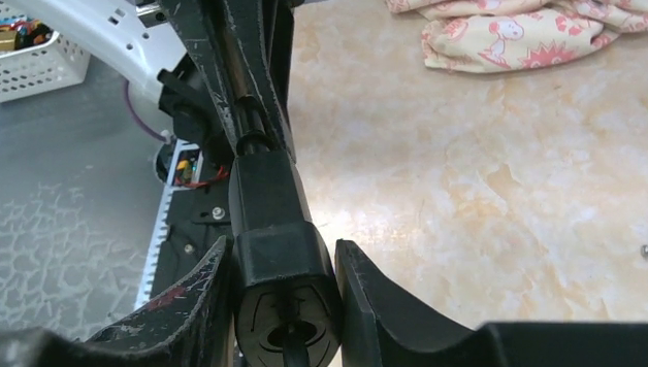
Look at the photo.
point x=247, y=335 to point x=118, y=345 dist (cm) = 5.2
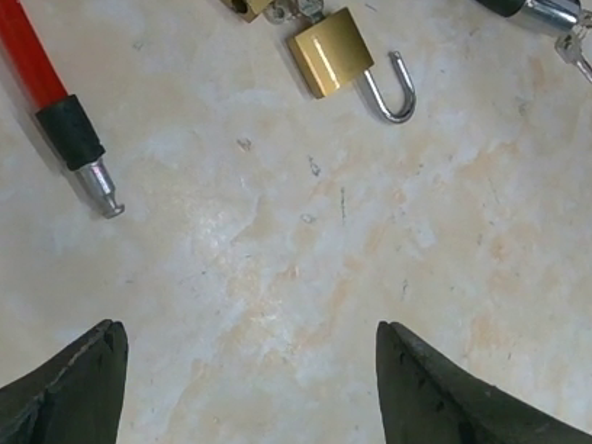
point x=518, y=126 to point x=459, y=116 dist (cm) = 4.8
